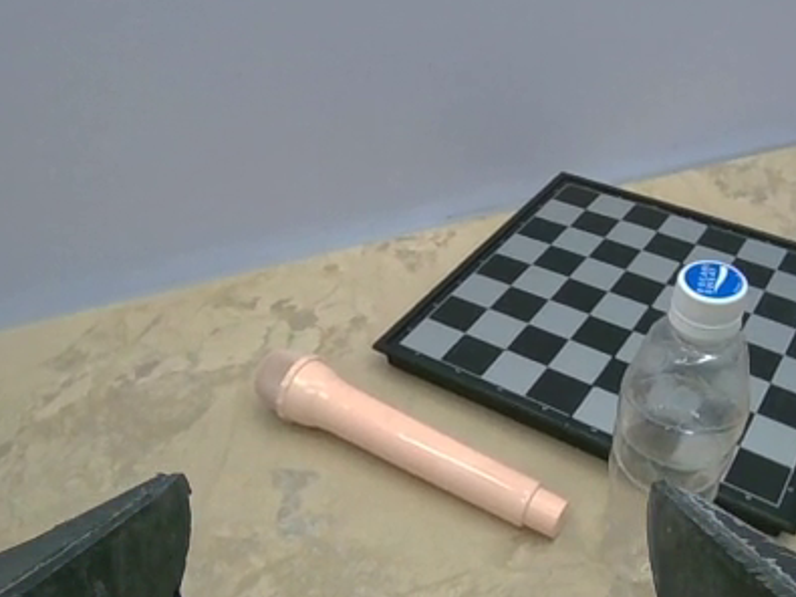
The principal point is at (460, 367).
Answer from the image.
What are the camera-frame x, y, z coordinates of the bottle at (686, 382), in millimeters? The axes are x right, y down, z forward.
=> 102, 7, 355
